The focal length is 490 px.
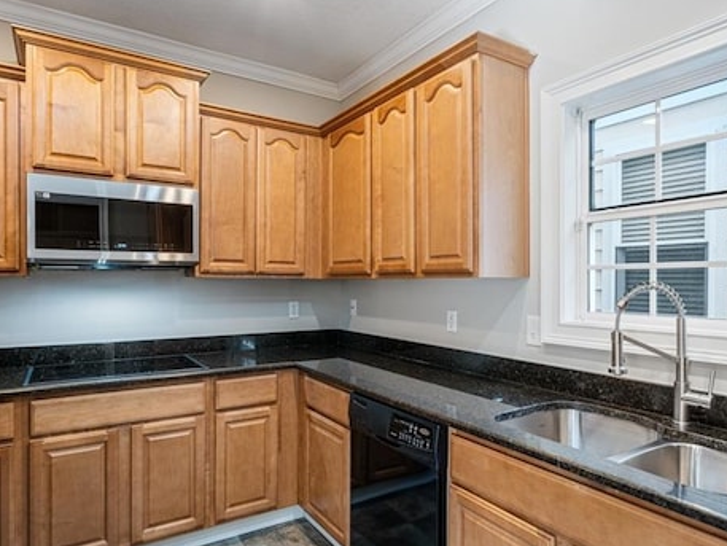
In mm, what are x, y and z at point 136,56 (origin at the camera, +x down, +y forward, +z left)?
(-1074, 2470, 1127)

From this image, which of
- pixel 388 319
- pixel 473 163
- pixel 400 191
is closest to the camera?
pixel 473 163

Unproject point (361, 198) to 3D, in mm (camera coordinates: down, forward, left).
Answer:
(-413, 2718, 6)

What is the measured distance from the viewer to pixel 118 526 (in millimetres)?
2279

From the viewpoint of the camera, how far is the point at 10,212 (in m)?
2.28

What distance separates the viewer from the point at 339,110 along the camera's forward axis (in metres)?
3.62

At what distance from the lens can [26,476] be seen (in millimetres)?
2105

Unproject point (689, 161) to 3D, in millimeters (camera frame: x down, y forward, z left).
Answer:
(-409, 1776, -1201)

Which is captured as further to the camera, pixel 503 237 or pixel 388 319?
pixel 388 319

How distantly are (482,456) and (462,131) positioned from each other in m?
1.29

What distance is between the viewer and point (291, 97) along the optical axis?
11.2 ft

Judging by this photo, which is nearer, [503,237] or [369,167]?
[503,237]

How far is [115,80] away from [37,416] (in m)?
1.60

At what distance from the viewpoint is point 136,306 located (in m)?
2.87

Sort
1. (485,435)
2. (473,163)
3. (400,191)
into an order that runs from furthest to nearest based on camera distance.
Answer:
1. (400,191)
2. (473,163)
3. (485,435)

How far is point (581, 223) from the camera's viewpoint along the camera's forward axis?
2058 mm

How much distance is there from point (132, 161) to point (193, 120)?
39cm

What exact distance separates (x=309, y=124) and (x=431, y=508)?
99.9 inches

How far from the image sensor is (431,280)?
2.75 m

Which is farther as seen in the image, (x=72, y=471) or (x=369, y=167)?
(x=369, y=167)

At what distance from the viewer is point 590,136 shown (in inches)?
81.5

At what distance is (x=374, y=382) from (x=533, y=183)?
3.71 ft

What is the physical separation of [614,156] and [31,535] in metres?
2.92
